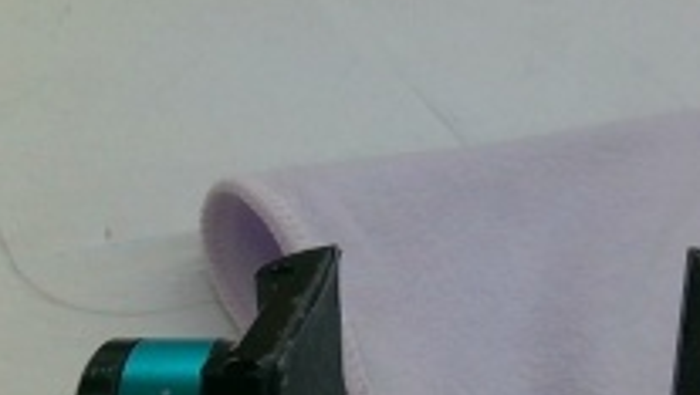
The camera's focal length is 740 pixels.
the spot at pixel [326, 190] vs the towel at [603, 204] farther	the towel at [603, 204]
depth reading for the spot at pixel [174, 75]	9.8 inches
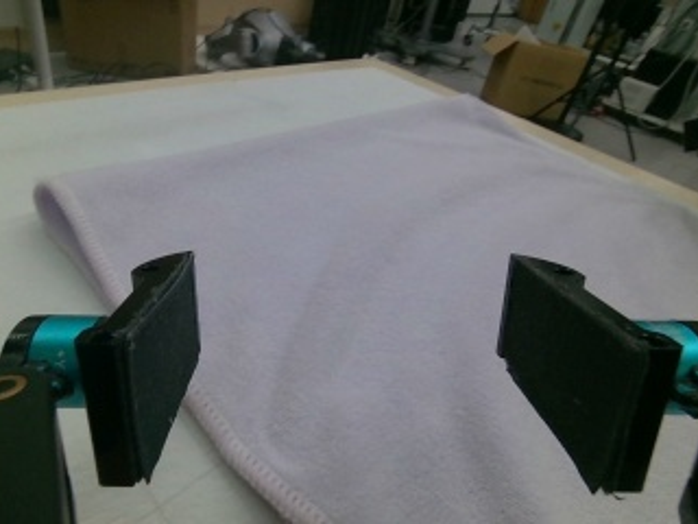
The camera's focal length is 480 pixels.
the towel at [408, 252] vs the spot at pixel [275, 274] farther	the towel at [408, 252]
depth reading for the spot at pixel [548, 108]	104.4 inches
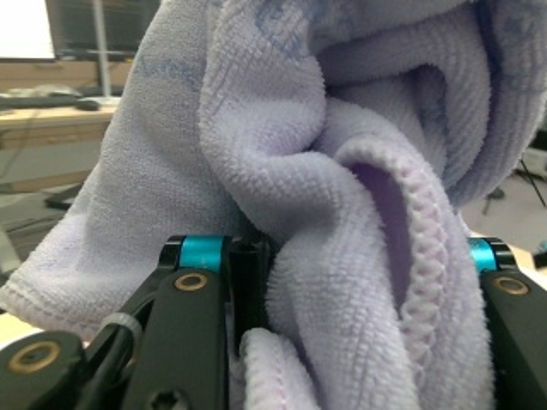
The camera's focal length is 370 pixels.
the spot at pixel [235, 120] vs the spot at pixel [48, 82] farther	the spot at pixel [48, 82]
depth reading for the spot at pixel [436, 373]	2.3 inches
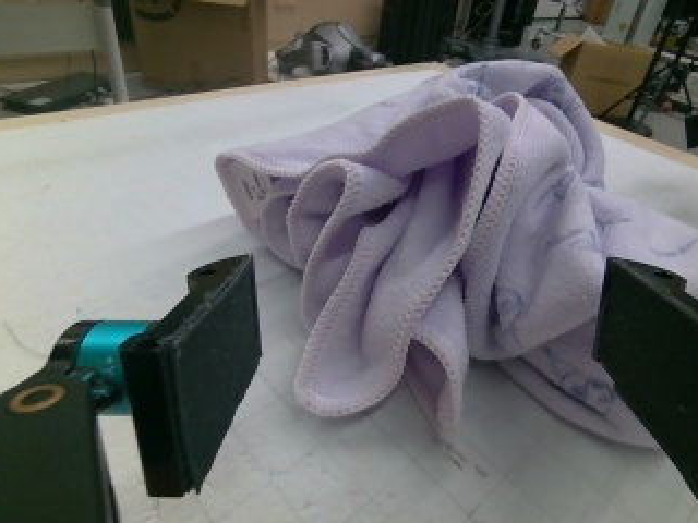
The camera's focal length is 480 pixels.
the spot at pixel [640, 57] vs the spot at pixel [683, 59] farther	the spot at pixel [683, 59]
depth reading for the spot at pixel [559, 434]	6.6 inches
